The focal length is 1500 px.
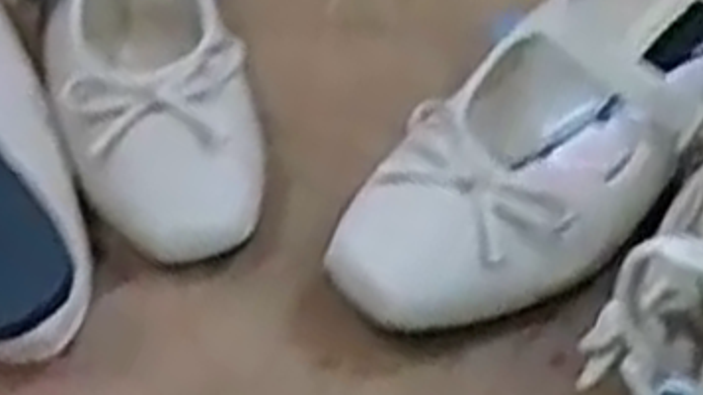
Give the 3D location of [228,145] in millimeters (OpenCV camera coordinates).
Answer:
(-48, -20, 585)

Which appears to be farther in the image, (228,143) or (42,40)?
(42,40)

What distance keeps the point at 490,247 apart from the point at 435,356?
49mm

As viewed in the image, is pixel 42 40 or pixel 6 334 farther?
pixel 42 40

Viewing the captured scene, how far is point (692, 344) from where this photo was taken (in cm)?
51.0

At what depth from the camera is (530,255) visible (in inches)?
21.92

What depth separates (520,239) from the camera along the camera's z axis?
555 mm

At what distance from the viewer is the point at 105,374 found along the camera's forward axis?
21.97 inches

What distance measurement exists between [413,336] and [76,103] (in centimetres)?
16.3

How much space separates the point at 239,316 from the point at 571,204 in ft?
0.440

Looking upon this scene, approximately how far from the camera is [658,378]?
0.485 metres

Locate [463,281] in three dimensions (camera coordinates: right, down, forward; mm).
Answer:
(41, 31, 552)

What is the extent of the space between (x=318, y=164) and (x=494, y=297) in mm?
104

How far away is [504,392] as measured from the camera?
55.8 centimetres

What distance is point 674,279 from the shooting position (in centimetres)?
51.1

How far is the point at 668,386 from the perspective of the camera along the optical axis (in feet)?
1.591

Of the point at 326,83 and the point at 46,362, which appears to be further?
the point at 326,83

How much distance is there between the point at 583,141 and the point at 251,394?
0.594 ft

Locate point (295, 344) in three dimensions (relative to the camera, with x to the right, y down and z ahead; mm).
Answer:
(-21, 56, 570)

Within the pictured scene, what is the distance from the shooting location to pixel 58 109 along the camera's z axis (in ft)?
2.000

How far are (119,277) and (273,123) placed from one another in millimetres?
90
